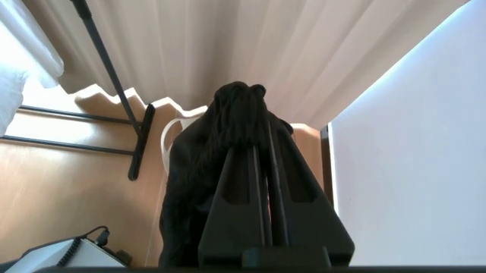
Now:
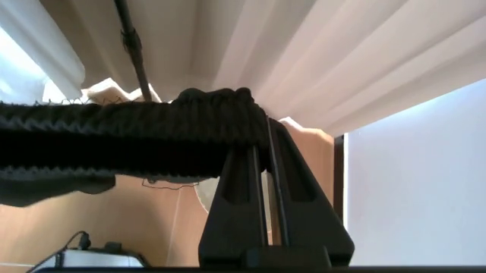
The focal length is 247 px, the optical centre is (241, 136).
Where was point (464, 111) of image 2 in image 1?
[423, 67]
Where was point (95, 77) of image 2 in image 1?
[79, 80]
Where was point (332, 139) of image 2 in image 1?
[318, 133]
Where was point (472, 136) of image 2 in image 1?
[433, 87]
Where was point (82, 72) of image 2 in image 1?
[60, 65]
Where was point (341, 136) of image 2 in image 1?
[325, 127]
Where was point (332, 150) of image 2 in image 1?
[319, 144]
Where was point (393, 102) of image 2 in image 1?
[362, 77]
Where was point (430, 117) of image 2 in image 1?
[397, 82]
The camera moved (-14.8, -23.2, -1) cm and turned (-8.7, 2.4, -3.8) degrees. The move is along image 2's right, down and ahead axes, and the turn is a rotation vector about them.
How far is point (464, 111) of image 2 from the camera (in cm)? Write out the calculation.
Same point in image 1: (423, 67)
Lens distortion: small
With the camera's turn undone = (423, 67) rotated by (8.7, -2.4, 3.8) degrees = (422, 40)
Shift in y = 40 - 111 = -71 px
Pixels from centre = 40 - 136 = -96 px
Depth = (focal length × move down - pixels from centre × move ahead) / shift = (247 × (-23.2) - (-96) × (-1)) / (-71) = (-5730.4 - 96) / (-71) = -5826.4 / (-71) = 82.1 cm
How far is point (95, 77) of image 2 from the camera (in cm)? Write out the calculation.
Same point in image 1: (79, 80)
Lens distortion: small
With the camera's turn undone = (79, 80) rotated by (8.7, -2.4, 3.8) degrees = (60, 24)
Shift in y = 24 - 77 = -53 px
Pixels from centre = 24 - 136 = -112 px
Depth = (focal length × move down - pixels from centre × move ahead) / shift = (247 × (-23.2) - (-112) × (-1)) / (-53) = (-5730.4 - 112) / (-53) = -5842.4 / (-53) = 110.2 cm
